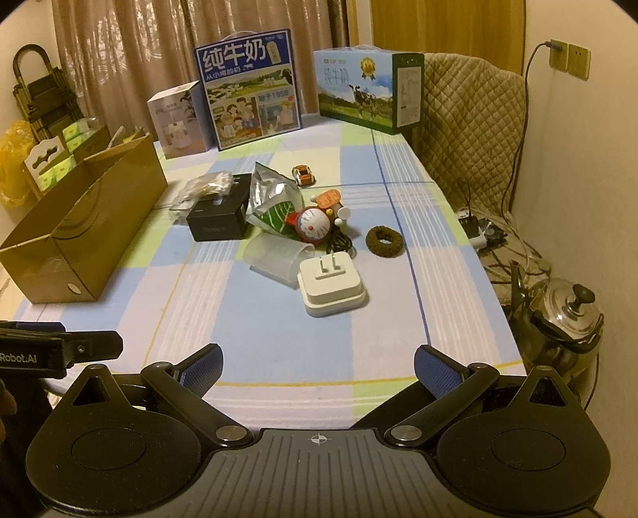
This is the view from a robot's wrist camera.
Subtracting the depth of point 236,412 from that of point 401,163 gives 29.3 centimeters.
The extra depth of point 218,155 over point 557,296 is 20.3 centimeters.
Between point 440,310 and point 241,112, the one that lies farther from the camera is point 241,112.
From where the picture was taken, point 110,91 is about 131.2 centimeters away.
